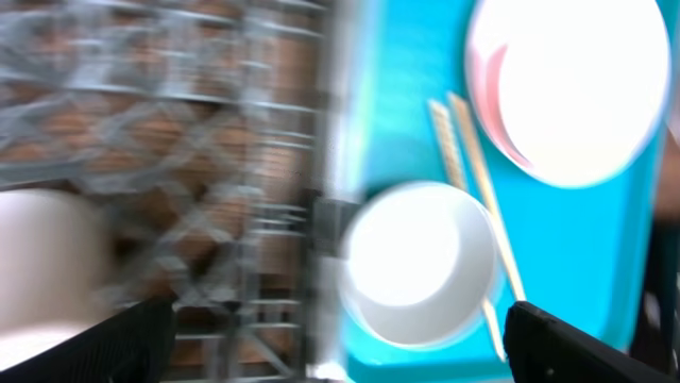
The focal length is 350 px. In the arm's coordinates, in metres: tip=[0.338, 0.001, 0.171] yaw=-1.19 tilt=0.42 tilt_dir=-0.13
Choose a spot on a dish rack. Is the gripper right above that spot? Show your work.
Dish rack: pixel (162, 100)
Where the gripper would land: (292, 217)
Offset right in the picture ~ -0.087 m
Offset up in the picture ~ 0.080 m
Picture right, in the arm's axes = (cos(yaw), sin(yaw)) = (cos(-1.19), sin(-1.19)) = (0.372, -0.928)
Picture up, in the arm's axes = (-sin(yaw), cos(yaw)) = (0.928, 0.372)
Move = offset right * picture right + offset up * picture up = -0.087 * (0.372, -0.928) + 0.080 * (0.928, 0.372) = (0.042, 0.110) m
New position = tip + move = (0.338, 0.001) + (0.042, 0.110) = (0.380, 0.111) m
Length of the move = sqrt(0.042**2 + 0.110**2) = 0.118 m
Lined up (within 0.02 m)? 0.118 >= 0.02, so no
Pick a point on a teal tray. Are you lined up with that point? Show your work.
Teal tray: pixel (577, 229)
Where the gripper would land: (292, 217)
Offset right in the picture ~ 0.267 m
Offset up in the picture ~ -0.020 m
Picture right, in the arm's axes = (cos(yaw), sin(yaw)) = (cos(-1.19), sin(-1.19)) = (0.372, -0.928)
Picture up, in the arm's axes = (-sin(yaw), cos(yaw)) = (0.928, 0.372)
Move = offset right * picture right + offset up * picture up = 0.267 * (0.372, -0.928) + (-0.020) * (0.928, 0.372) = (0.081, -0.255) m
New position = tip + move = (0.338, 0.001) + (0.081, -0.255) = (0.419, -0.254) m
Length of the move = sqrt(0.081**2 + (-0.255)**2) = 0.268 m
Lined up (within 0.02 m)? 0.268 >= 0.02, so no
